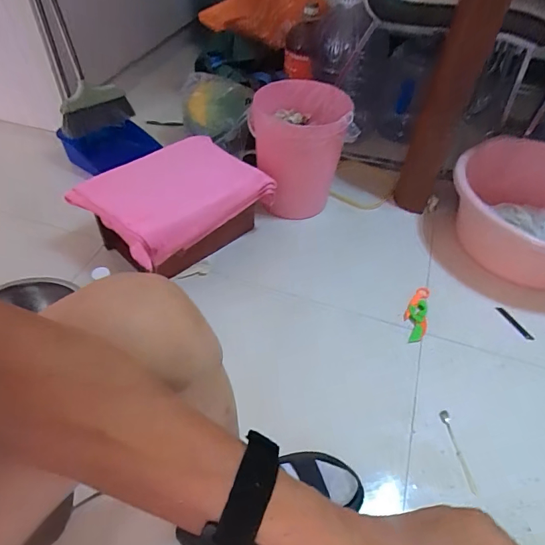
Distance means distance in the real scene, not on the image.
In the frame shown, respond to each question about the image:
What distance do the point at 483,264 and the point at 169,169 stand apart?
845 mm

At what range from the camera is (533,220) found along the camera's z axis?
45.05 inches

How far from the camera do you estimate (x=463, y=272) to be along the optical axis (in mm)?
1141

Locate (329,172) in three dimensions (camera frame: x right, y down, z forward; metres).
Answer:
(0.149, -0.263, 1.099)

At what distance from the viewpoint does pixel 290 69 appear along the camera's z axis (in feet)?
4.58

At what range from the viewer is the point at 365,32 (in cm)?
116.0

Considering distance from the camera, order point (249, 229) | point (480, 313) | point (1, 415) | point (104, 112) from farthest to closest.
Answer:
point (104, 112)
point (249, 229)
point (480, 313)
point (1, 415)

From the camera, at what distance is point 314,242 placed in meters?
1.17

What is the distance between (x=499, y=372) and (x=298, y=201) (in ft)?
2.12

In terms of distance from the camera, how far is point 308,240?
3.843 ft

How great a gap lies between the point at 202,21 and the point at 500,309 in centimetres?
121.6

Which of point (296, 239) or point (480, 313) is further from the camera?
point (296, 239)

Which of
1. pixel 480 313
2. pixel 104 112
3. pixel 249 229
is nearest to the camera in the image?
pixel 480 313

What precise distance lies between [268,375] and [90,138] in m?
0.84

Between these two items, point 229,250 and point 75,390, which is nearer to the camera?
point 75,390

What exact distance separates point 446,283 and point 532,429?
36.8 centimetres

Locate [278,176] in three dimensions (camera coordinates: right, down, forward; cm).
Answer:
(1.7, -25.5, 111.0)

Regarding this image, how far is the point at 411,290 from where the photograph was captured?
1024 millimetres

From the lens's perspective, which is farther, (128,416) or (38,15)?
(38,15)

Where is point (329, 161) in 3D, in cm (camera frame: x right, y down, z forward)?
(14.4, -28.3, 106.4)

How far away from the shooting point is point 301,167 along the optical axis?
1.07 meters

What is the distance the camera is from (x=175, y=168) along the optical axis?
1.04 m

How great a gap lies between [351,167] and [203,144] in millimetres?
506
